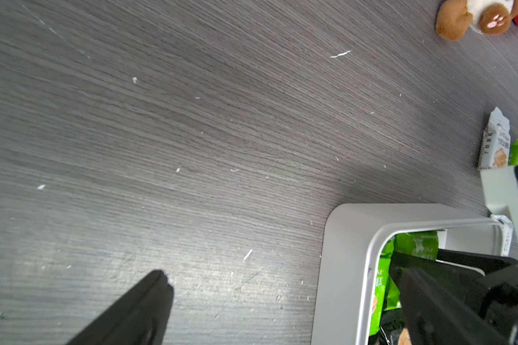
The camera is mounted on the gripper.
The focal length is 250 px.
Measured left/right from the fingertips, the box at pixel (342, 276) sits 0.050 meters to the right.
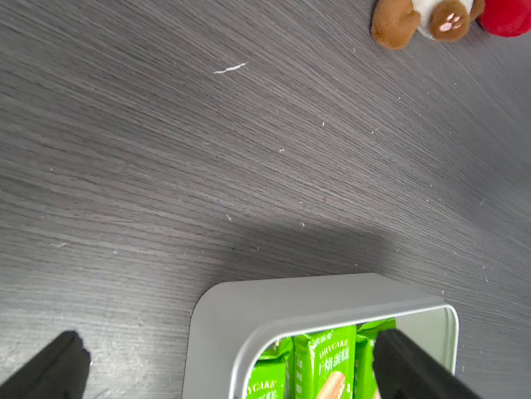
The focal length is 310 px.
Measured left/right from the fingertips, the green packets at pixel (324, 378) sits 0.063 meters to the right.
